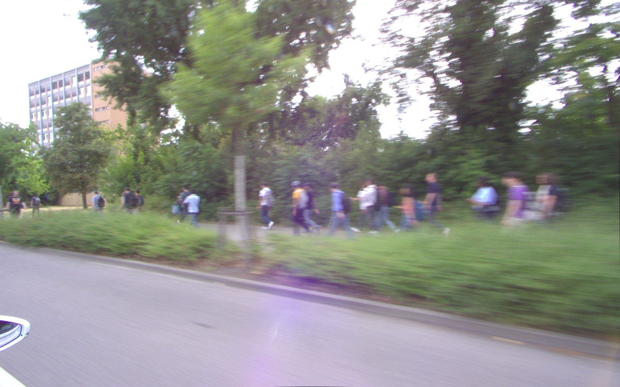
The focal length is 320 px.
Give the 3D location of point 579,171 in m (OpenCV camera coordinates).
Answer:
(7.73, -0.77, 9.12)

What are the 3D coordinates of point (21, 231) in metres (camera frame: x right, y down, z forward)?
(-9.38, 1.00, 10.31)

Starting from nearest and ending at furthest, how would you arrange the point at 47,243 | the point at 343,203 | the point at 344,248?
the point at 344,248 → the point at 343,203 → the point at 47,243

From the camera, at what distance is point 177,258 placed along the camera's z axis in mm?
6796

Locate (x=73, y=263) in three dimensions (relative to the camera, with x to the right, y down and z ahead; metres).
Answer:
(-5.61, 1.46, 7.50)

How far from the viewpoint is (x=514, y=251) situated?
4129 mm

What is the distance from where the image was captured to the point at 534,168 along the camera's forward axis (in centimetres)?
966

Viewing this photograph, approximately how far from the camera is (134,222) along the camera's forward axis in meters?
8.09

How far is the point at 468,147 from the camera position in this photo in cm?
1081

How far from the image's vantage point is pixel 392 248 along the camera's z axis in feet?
14.9

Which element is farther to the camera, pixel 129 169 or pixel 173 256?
pixel 129 169

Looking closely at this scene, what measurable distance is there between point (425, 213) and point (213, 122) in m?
4.59

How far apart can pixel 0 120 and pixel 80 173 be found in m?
18.7

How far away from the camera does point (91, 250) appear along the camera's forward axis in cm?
810

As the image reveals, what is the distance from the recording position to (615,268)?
10.6 feet

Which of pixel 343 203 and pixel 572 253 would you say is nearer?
pixel 572 253

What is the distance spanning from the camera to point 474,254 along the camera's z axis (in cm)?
401

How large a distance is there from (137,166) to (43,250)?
1779cm

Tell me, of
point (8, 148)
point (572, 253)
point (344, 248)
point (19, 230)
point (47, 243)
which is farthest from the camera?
point (8, 148)

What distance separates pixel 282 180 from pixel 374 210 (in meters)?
6.61

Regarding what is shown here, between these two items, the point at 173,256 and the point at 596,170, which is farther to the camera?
the point at 596,170

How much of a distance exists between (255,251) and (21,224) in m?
9.00

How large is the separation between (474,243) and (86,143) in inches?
1615
